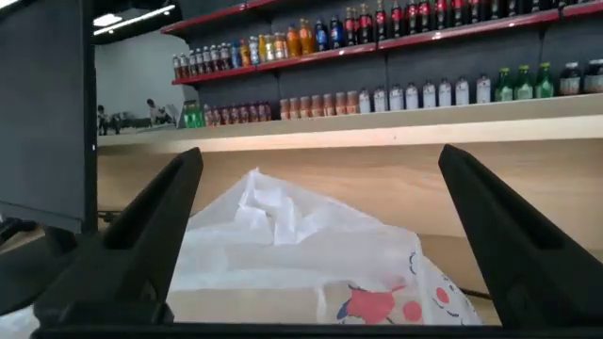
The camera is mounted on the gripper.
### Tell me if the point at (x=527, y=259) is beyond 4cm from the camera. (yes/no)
Yes

